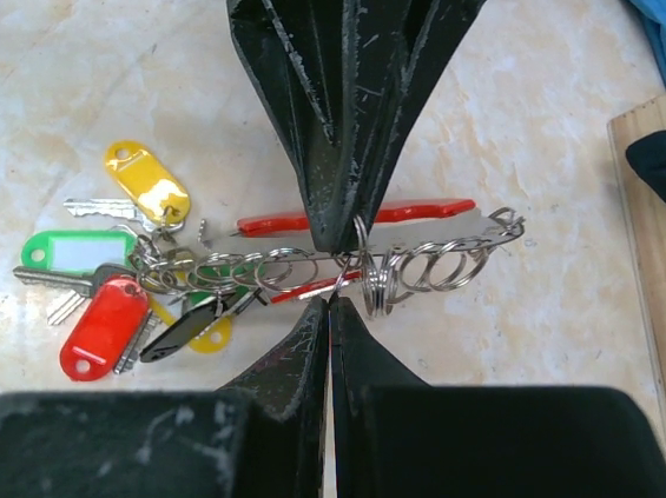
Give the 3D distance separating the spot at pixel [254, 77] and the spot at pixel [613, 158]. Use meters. 0.321m
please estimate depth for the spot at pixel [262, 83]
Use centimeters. 14.6cm
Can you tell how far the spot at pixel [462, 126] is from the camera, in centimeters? 30.6cm
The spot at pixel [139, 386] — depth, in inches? 8.3in
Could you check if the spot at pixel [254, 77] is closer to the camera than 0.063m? No
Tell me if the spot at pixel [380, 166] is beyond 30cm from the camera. No
